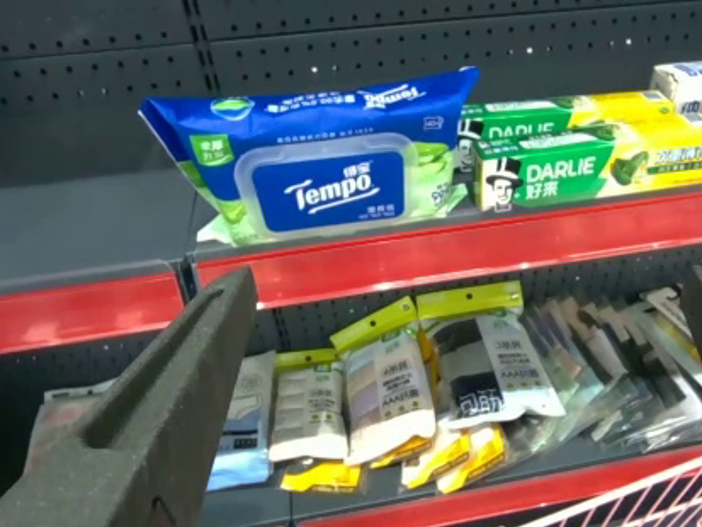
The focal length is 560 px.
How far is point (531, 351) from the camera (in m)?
0.888
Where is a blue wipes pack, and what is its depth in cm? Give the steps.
Pixel: (313, 164)
Edges: (308, 94), (322, 234)
Size in the image = sqrt((322 - 308)^2 + (234 - 94)^2) = 141 px
Real size: about 10.0 cm
Distance from the camera = focal length * real size / size in the image = 560 * 10.0 / 141 = 39.7 cm
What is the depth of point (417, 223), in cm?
43.3
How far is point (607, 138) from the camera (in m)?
0.449
